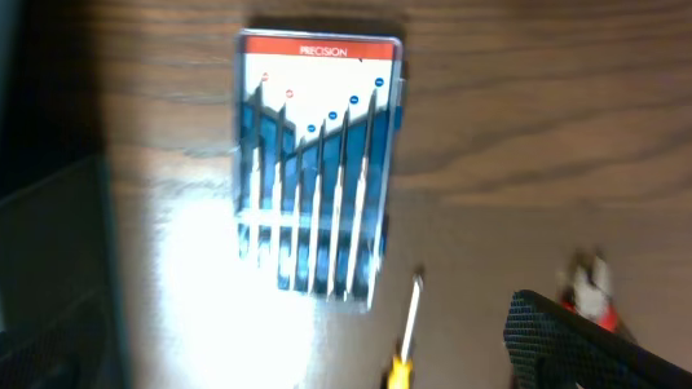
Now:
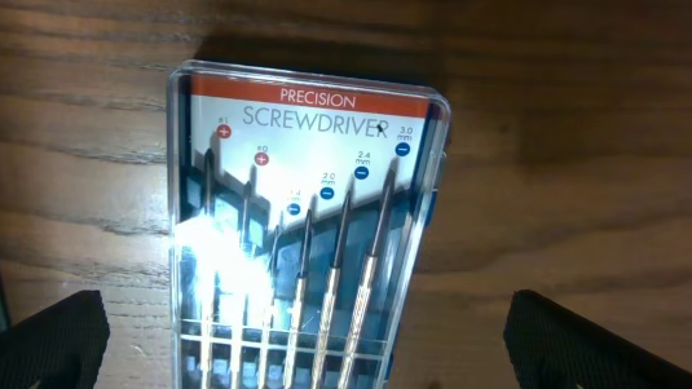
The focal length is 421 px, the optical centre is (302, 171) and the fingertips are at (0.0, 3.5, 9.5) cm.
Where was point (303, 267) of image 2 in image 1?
[319, 171]
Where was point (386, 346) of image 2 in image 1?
[379, 228]
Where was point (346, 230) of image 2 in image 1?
[345, 142]
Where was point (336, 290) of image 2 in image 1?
[343, 184]
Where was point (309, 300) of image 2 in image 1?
[325, 193]
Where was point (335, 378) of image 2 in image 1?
[346, 253]
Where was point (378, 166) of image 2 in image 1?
[364, 94]
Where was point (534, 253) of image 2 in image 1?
[477, 155]
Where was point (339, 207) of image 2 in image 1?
[340, 125]
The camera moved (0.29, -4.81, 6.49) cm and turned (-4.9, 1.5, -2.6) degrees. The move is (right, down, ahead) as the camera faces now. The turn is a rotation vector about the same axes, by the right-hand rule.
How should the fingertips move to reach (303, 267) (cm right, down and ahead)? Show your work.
In image 1: (319, 171)
Lens distortion: small
With the camera's turn undone = (319, 171) rotated by (4.9, -1.5, 2.6) degrees = (309, 135)
Disparity in y = 135 - 267 = -132 px
Pixels from centre = 135 - 171 = -36 px
Depth = (focal length · move down - pixels from centre · move ahead) / disparity = (421 · (-4.81) - (-36) · 6.49) / (-132) = (-2025.01 - (-233.64)) / (-132) = -1791.37 / (-132) = 13.6 cm
Right of the camera = (x - centre x) · depth / focal length = (303 - 302) · 13.6 / 421 = 0.0 cm
Down from the camera = (y - centre y) · depth / focal length = (267 - 171) · 13.6 / 421 = 3.1 cm
From the fingertips = (right, down, depth) - fingertips = (0.0, 3.1, 13.6) - (0.0, 3.5, 9.5) = (0.0, -0.4, 4.1) cm
If I closed now, would that point be between the fingertips? no
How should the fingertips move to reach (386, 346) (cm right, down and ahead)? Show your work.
In image 1: (379, 228)
Lens distortion: small
With the camera's turn undone = (379, 228) rotated by (4.9, -1.5, 2.6) degrees = (365, 195)
Disparity in y = 195 - 346 = -151 px
Pixels from centre = 195 - 171 = 24 px
Depth = (focal length · move down - pixels from centre · move ahead) / disparity = (421 · (-4.81) - 24 · 6.49) / (-151) = (-2025.01 - 155.76) / (-151) = -2180.77 / (-151) = 14.4 cm
Right of the camera = (x - centre x) · depth / focal length = (386 - 302) · 14.4 / 421 = 2.9 cm
Down from the camera = (y - centre y) · depth / focal length = (346 - 171) · 14.4 / 421 = 6.0 cm
From the fingertips = (right, down, depth) - fingertips = (2.9, 6.0, 14.4) - (0.0, 3.5, 9.5) = (2.9, 2.5, 4.9) cm
If I closed now, would that point be between the fingertips? no
